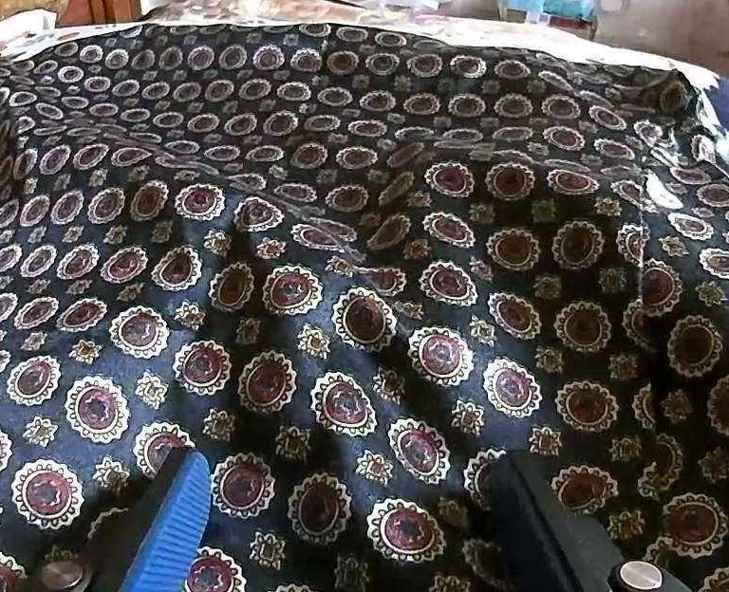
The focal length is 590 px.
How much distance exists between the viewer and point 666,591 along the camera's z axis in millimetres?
64

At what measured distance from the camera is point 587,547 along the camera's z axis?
0.077 meters

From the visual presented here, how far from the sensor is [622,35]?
6.026 feet

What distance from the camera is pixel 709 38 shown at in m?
1.728

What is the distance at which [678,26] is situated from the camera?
1738 mm

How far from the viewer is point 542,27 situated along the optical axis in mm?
1628

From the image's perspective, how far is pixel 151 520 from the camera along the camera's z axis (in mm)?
83
